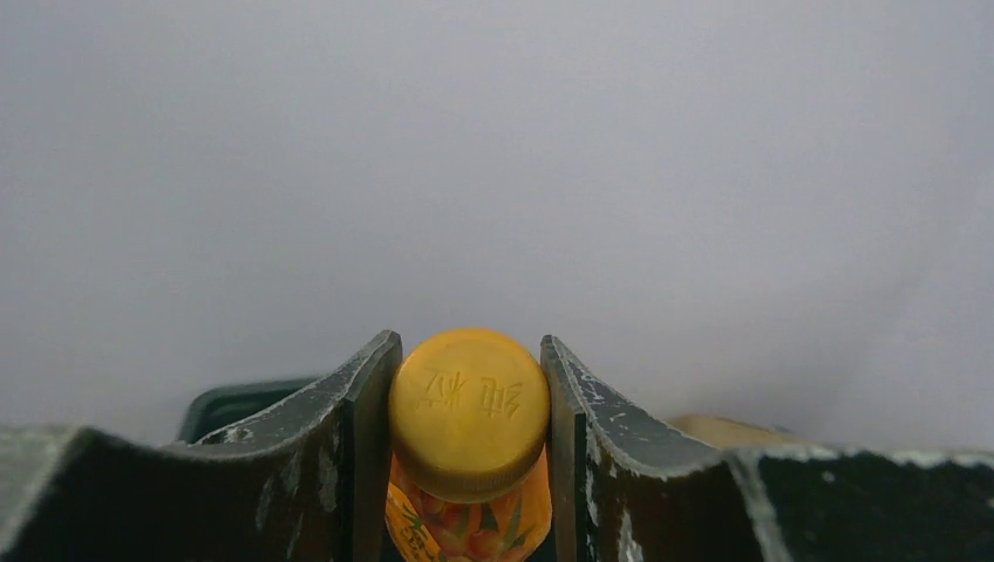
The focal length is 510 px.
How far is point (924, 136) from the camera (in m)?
0.58
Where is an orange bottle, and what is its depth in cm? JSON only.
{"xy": [467, 494], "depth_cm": 12.0}
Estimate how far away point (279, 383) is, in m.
0.45
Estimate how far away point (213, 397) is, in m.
0.42
